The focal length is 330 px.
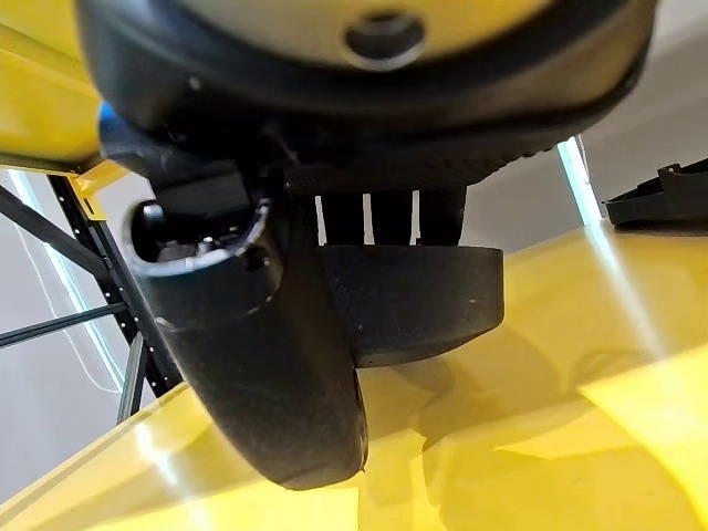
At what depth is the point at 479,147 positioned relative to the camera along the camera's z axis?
0.059 meters

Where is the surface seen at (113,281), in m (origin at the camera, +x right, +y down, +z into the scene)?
(-0.397, 0.013, 0.552)

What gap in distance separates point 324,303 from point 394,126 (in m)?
0.033

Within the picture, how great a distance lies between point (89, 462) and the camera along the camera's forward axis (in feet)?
1.131

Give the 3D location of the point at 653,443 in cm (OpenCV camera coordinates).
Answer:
(9.8, 5.5, 10.6)

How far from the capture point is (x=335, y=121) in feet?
0.169

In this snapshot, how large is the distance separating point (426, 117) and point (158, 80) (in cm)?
3.9

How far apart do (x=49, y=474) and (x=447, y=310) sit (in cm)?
50.4

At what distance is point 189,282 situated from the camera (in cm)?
4.9

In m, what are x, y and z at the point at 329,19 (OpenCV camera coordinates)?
(-0.003, -0.032, 0.041)

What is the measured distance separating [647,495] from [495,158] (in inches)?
4.13

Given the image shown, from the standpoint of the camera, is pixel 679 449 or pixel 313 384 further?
pixel 679 449

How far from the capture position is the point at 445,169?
0.068m

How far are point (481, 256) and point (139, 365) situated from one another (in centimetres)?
60.6

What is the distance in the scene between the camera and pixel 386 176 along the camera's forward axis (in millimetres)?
69

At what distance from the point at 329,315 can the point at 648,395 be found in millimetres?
139

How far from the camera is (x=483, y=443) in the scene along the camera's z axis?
0.448ft

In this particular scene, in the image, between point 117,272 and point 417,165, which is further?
point 117,272

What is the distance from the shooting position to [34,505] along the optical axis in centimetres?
28.1

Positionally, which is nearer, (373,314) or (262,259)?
(262,259)

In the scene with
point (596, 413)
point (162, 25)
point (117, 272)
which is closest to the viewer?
point (162, 25)

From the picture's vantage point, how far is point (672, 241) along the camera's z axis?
0.268m

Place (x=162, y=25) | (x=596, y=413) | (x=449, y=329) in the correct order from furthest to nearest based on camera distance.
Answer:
(x=596, y=413)
(x=449, y=329)
(x=162, y=25)
